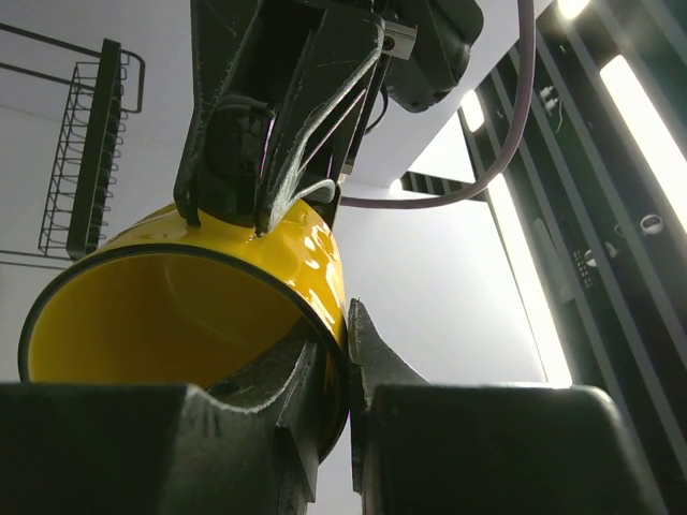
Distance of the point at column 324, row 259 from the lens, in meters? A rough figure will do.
Around 0.13 meters

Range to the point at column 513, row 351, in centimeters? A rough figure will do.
Around 96 centimeters

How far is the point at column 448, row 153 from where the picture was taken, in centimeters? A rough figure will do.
Around 132 centimeters

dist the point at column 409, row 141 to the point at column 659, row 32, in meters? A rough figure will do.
Around 2.85 meters

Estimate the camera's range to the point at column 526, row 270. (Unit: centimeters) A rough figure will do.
Around 314 centimeters

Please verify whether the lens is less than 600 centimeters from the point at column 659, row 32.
Yes

